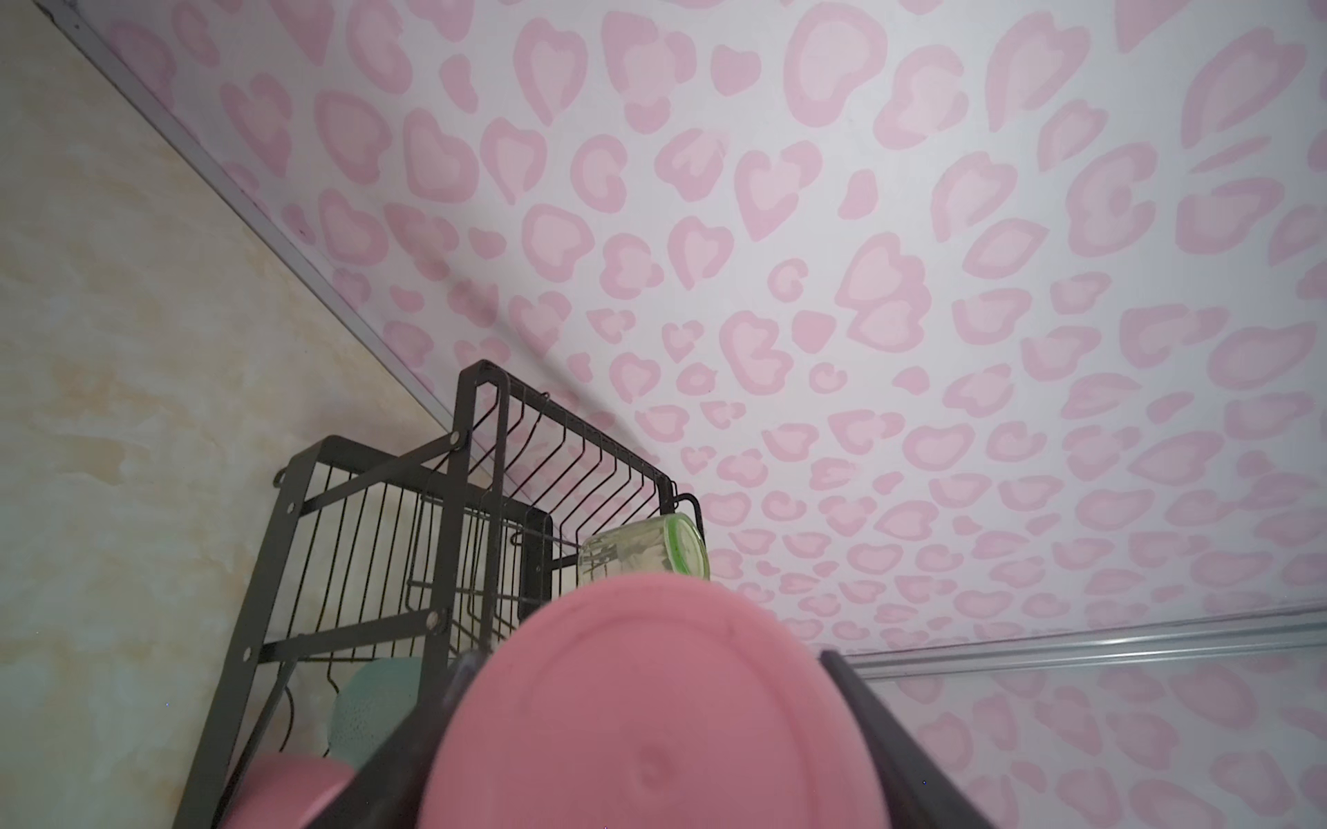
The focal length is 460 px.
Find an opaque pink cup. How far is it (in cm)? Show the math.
Pixel: (652, 709)
Endpoints: (462, 701), (842, 701)
Apparent span = 842 - 462 = 380 px
True span ≈ 5.7 cm
Depth = focal length * true span / apparent span = 460 * 5.7 / 380 = 6.9 cm
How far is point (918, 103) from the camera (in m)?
0.352
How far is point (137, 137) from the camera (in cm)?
38.8
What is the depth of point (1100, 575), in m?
0.608
